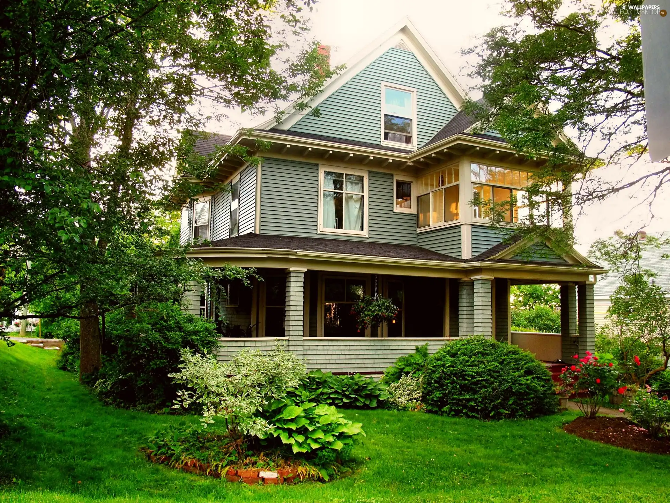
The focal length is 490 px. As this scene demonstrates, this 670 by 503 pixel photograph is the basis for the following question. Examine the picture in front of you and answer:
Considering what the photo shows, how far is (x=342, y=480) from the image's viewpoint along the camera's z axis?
19.2 feet

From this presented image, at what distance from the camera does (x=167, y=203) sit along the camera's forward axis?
27.2ft

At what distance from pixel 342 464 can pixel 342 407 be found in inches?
147

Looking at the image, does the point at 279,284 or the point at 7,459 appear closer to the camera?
the point at 7,459

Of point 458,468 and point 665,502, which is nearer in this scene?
point 665,502

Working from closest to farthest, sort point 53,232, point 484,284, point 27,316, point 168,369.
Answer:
point 53,232, point 27,316, point 168,369, point 484,284

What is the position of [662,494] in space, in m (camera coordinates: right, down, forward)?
(3.94, 2.92, 5.90)

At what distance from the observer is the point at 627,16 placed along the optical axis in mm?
7809

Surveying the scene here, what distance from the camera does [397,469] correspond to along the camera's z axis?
20.9 feet

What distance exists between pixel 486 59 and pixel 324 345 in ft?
25.0

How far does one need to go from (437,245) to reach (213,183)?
8.56 metres

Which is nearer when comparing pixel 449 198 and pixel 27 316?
pixel 27 316

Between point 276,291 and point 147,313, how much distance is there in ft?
19.1

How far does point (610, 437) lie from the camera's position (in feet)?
28.3

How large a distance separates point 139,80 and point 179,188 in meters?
3.07

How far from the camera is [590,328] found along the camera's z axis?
14.6 m

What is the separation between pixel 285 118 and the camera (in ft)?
46.9

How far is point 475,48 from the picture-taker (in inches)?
417

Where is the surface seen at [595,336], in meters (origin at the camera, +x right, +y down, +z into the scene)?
(8.65, 2.82, 16.27)

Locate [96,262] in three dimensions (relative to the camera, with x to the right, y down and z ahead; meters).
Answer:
(-3.04, 0.14, 6.23)

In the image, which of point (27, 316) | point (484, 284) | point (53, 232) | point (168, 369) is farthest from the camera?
point (484, 284)

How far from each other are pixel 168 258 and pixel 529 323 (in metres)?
23.7

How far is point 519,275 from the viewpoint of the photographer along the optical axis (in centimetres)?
1395
